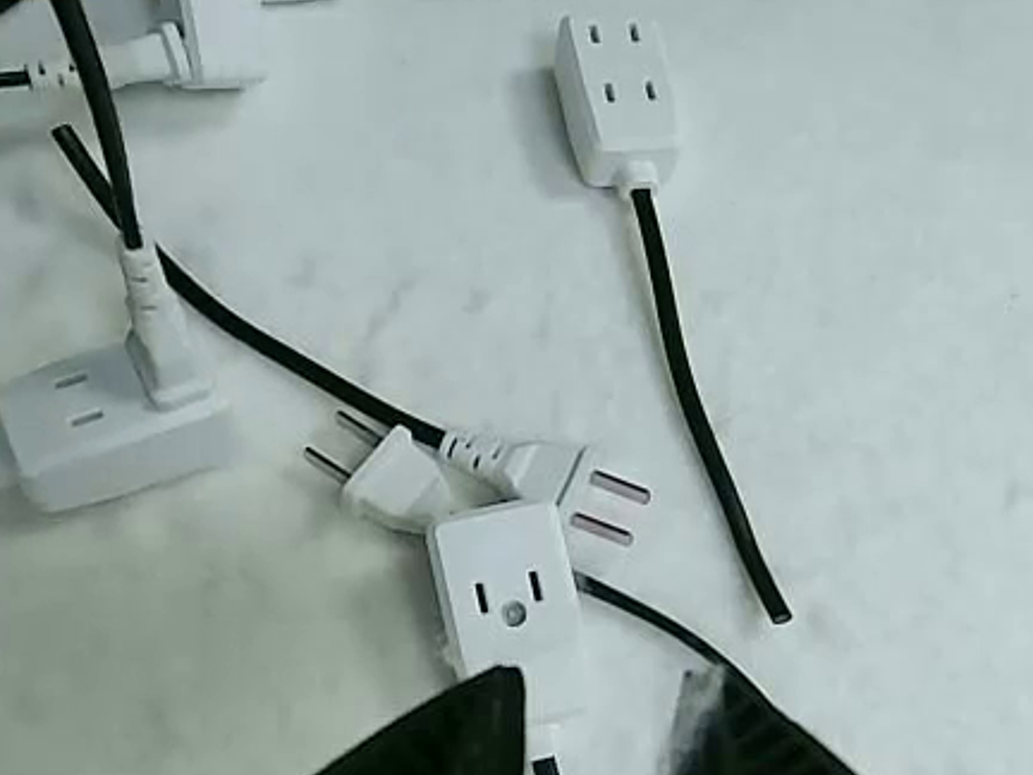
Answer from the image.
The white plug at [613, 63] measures 3.2 cm across.
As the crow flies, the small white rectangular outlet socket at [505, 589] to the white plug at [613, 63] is 16.1 cm.
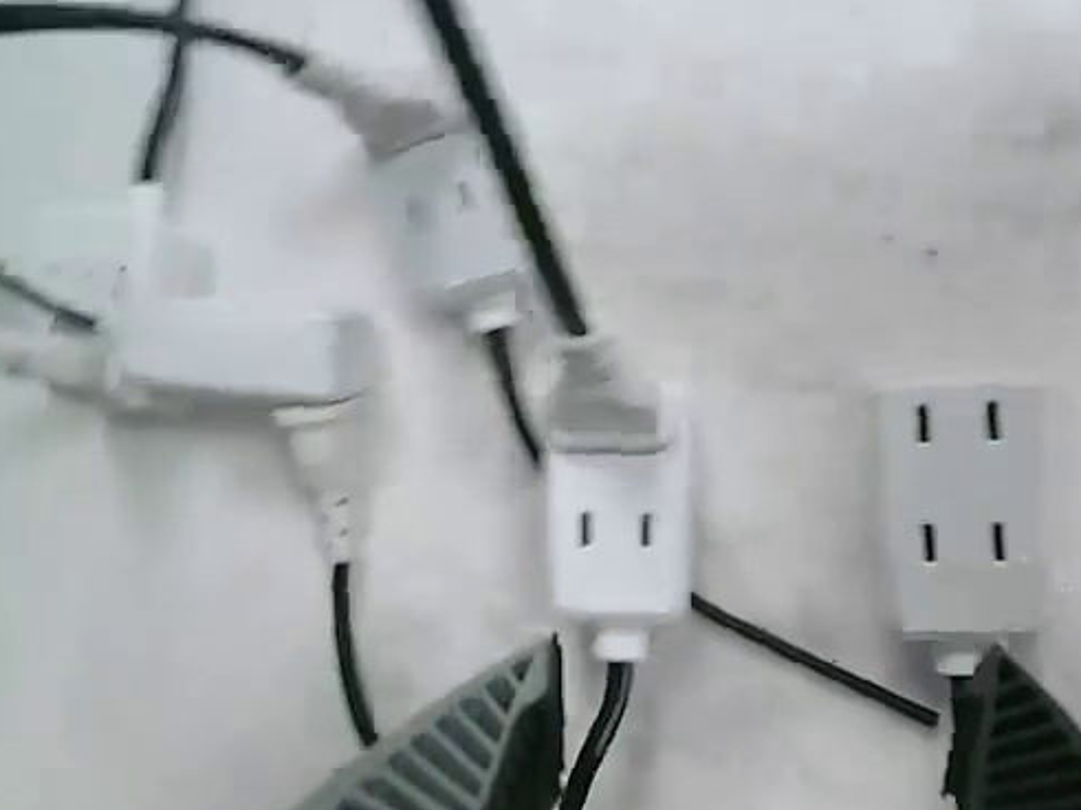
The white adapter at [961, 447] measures 3.0 cm across.
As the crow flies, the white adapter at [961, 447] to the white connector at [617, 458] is 7.0 cm.
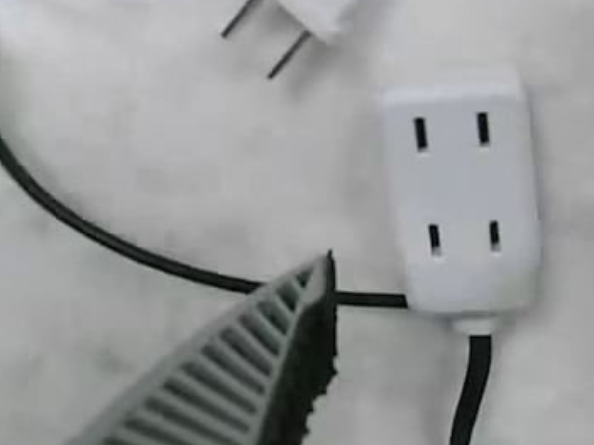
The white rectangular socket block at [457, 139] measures 3.1 cm across.
